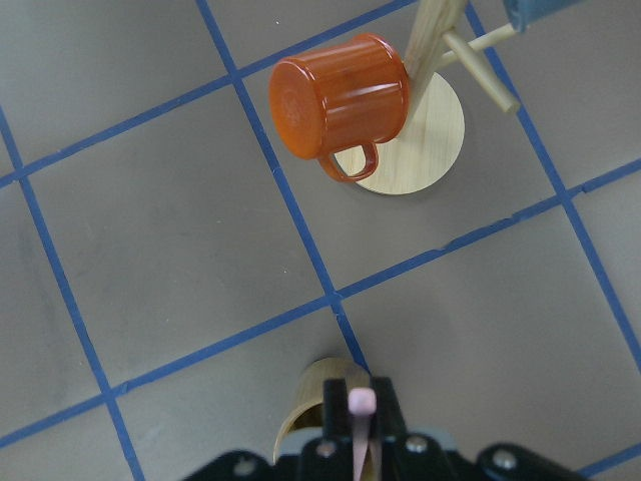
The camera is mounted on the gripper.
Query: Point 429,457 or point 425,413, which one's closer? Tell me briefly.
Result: Point 429,457 is in front.
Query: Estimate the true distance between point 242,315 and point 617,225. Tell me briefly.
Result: Close to 14.4 inches.
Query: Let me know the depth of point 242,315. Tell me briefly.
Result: Somewhere near 17.7 inches.
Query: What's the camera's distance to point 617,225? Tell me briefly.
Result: Somewhere near 17.3 inches.
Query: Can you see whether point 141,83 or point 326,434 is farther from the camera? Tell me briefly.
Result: Point 141,83.
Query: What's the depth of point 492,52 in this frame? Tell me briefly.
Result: Approximately 17.9 inches.
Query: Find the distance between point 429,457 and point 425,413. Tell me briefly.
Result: 13.9 inches
